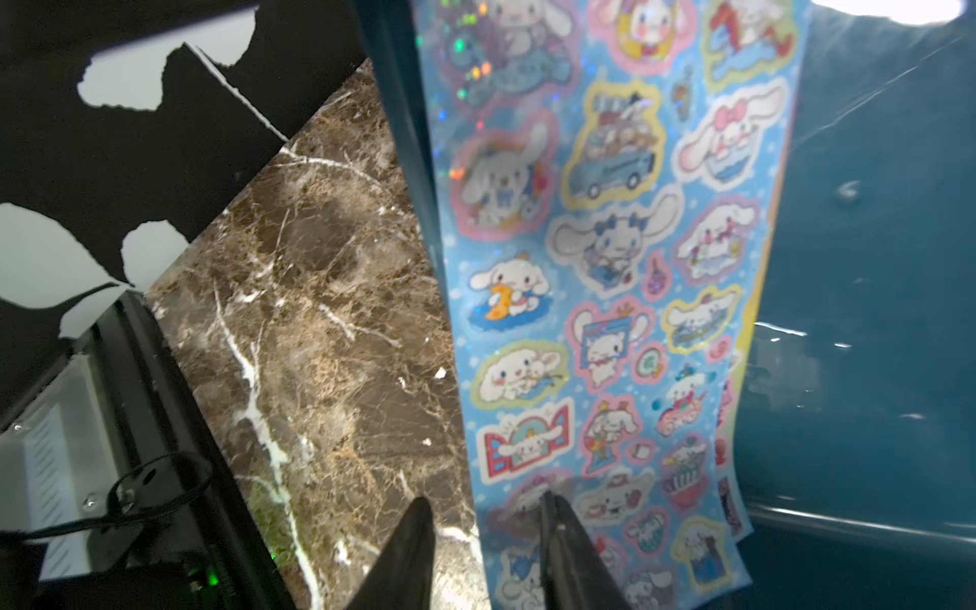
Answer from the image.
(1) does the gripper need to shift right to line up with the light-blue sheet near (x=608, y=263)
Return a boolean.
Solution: True
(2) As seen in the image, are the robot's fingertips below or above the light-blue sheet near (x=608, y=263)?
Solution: In the image, the robot's fingertips are below the light-blue sheet near (x=608, y=263).
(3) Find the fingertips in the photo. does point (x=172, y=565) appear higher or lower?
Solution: Point (x=172, y=565) is lower in the photo.
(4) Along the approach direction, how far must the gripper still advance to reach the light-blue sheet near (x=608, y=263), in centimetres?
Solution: 1 cm ahead.
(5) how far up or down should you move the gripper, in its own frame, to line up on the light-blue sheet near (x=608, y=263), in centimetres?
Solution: It's 6 cm up.
